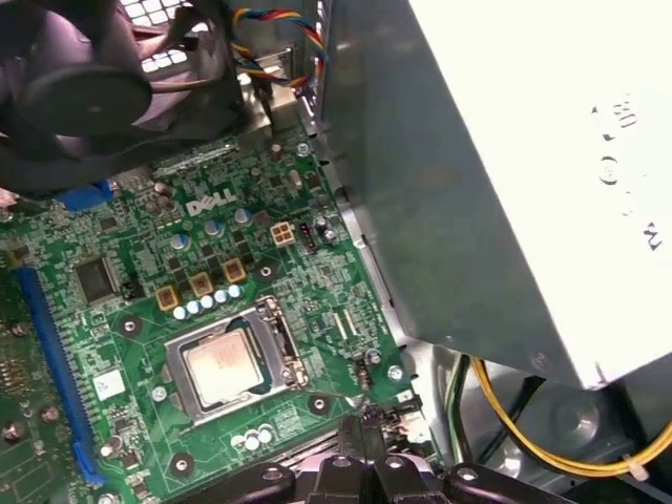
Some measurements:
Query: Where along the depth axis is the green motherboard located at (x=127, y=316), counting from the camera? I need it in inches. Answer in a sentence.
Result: The camera is separated from the green motherboard located at (x=127, y=316) by 8.4in.
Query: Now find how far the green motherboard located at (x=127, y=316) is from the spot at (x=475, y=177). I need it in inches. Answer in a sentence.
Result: Measured point to point, the spot at (x=475, y=177) and the green motherboard located at (x=127, y=316) are 7.5in apart.
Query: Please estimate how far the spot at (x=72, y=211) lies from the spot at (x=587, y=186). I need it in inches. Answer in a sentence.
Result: distance from the spot at (x=72, y=211) to the spot at (x=587, y=186) is roughly 9.1in
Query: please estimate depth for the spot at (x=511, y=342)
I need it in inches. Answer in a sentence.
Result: The image puts the spot at (x=511, y=342) at a depth of 4.3in.
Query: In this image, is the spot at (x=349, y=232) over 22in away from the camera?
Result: Nope.
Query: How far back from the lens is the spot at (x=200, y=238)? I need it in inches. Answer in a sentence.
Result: From the look of it, the spot at (x=200, y=238) is 8.7in from the camera.
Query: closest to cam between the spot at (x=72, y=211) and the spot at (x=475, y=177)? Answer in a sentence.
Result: Between the spot at (x=72, y=211) and the spot at (x=475, y=177), the one more in the foreground is the spot at (x=475, y=177).
